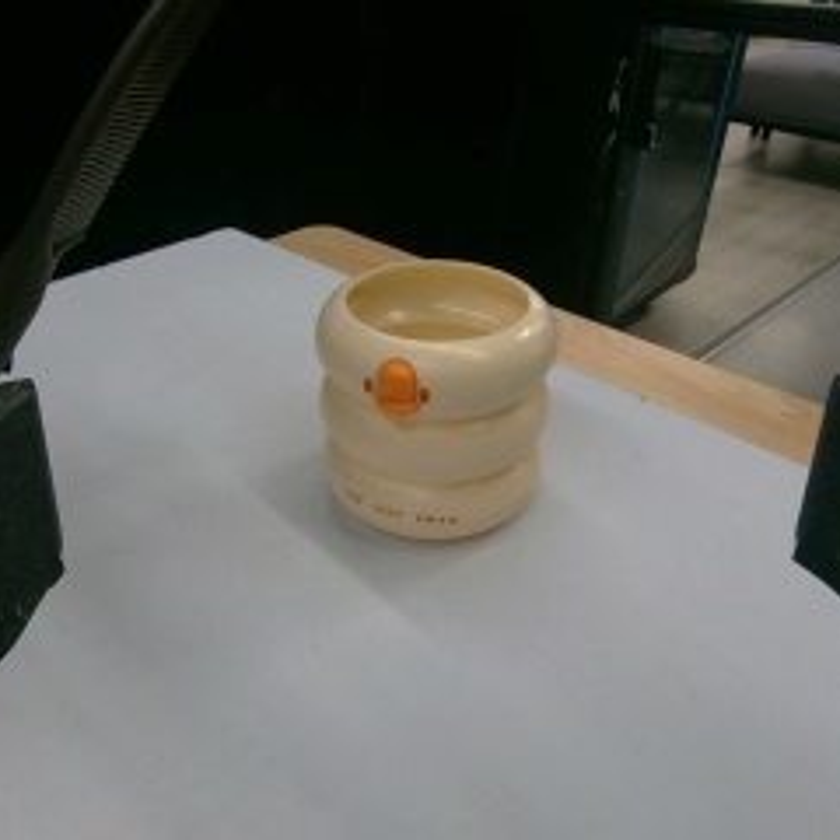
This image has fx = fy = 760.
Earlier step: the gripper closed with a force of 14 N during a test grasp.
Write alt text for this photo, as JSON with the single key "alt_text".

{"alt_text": "A cream container with stacked rounded rings and an orange beak-like detail stands on a pale surface between open dark gripper jaws."}

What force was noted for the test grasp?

14 N

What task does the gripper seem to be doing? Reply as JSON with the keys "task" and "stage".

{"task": "probably picking up the ringed container", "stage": "jaws open, not yet touching it"}

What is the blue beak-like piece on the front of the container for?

That piece is orange, not blue; it looks decorative.

